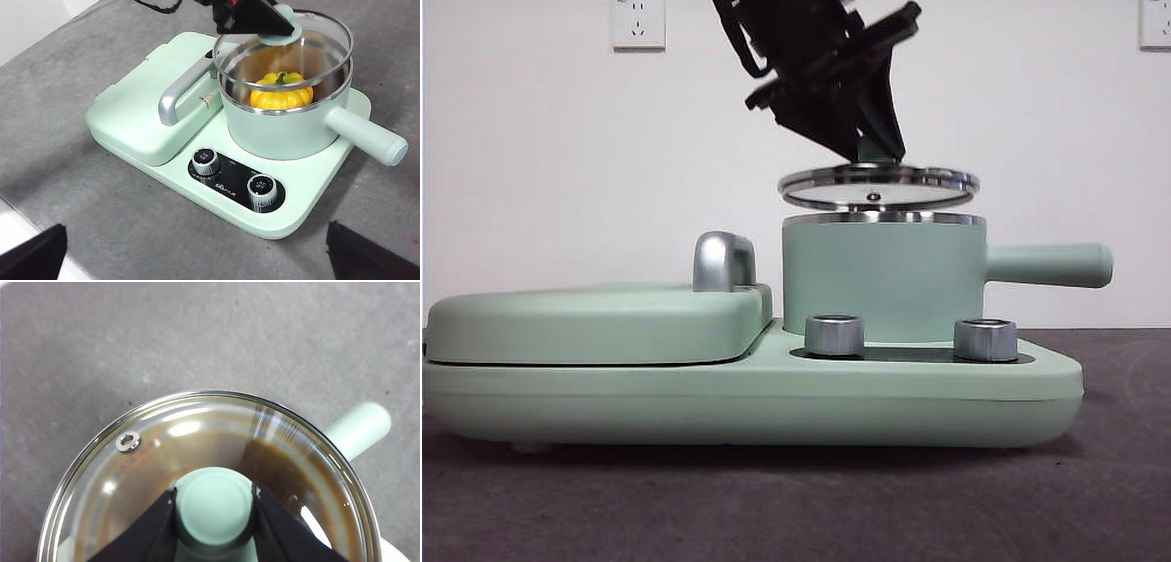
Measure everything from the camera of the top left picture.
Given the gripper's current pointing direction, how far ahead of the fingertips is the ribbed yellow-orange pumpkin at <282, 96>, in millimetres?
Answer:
Approx. 294 mm.
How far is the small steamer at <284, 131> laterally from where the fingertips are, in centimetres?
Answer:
Estimate: 10 cm right.
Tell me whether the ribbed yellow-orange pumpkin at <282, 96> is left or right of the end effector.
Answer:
The ribbed yellow-orange pumpkin at <282, 96>? right.
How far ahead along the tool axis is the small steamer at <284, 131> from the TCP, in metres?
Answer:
It's 0.28 m.
